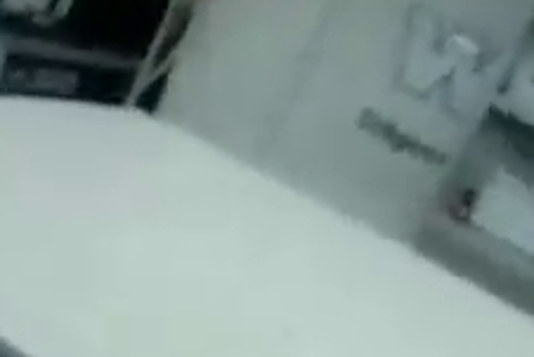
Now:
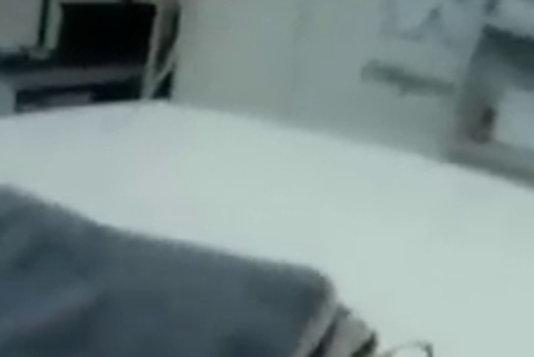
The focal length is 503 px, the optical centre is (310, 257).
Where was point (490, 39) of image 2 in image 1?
[494, 119]
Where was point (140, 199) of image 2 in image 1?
[59, 256]
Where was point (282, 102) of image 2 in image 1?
[271, 130]
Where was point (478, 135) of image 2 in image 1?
[458, 214]
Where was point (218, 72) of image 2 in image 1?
[213, 87]
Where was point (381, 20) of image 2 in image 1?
[392, 70]
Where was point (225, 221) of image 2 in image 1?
[144, 312]
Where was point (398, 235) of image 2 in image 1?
out of view
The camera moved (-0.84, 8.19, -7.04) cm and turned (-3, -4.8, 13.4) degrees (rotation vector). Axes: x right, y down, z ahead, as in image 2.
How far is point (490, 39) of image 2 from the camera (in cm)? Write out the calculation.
In image 1: (494, 119)
Lens distortion: too large to triangulate
Depth by eye: about 223.3 cm
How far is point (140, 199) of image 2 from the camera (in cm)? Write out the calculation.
In image 1: (59, 256)
Lens distortion: too large to triangulate
Depth by eye: about 47.3 cm
